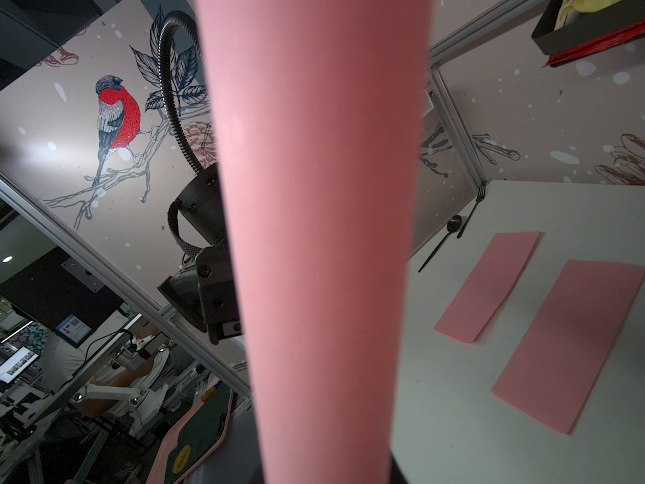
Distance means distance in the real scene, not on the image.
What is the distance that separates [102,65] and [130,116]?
111mm

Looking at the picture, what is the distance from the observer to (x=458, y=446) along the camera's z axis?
0.44 meters

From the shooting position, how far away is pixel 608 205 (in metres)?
0.57

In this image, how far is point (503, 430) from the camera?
16.28 inches

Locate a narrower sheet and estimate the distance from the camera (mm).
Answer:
(486, 284), 615 mm

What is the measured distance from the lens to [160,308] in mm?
759

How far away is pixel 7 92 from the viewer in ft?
1.94

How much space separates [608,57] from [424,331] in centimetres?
60.8

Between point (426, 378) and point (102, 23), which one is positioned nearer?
point (426, 378)

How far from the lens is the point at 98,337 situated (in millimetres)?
815

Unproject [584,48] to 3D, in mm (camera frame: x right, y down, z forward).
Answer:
(371, -256, 382)

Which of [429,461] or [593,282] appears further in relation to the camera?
[593,282]

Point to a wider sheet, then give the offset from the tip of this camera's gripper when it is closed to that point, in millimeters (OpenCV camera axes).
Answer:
(570, 343), offset (398, 102, 342)

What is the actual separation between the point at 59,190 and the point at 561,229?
1166 mm

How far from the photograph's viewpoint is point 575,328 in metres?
0.45

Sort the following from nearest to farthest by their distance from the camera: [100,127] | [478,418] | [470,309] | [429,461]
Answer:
[429,461] < [478,418] < [470,309] < [100,127]

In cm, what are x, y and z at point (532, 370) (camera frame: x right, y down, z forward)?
(34.2, 19.5, 44.4)

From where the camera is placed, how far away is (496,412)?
1.432 feet

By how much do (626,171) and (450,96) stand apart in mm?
457
